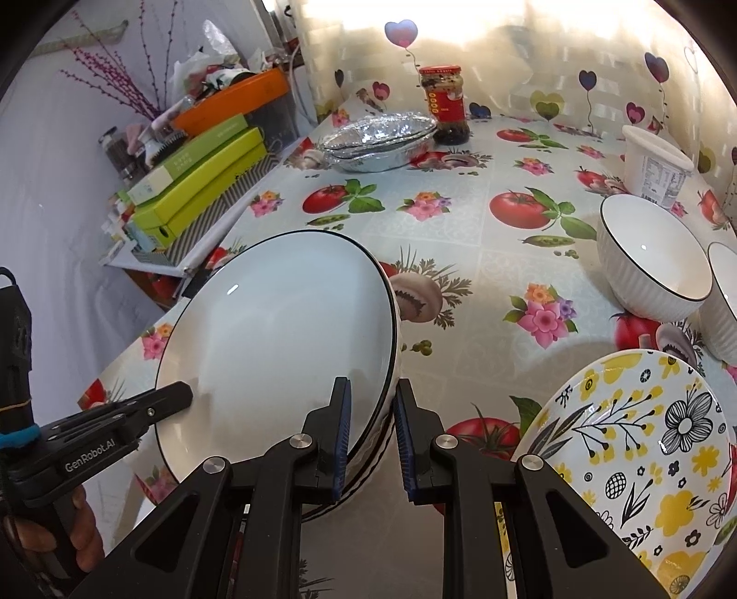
If you measured from the camera, would the spot at (584, 454) or the spot at (432, 109) be closer?
A: the spot at (584, 454)
B: the spot at (432, 109)
A
How far is the red-labelled jar located at (444, 103) from me, looking through this camera?
A: 9.2 inches
B: 13.0 inches
B
Which object, the spot at (412, 402) or the spot at (348, 504), has more distance to the camera?
A: the spot at (348, 504)
B: the spot at (412, 402)
A
How far off is the spot at (212, 146) from whoever took this picture?
A: 15.5 inches
B: 25.0 inches
A
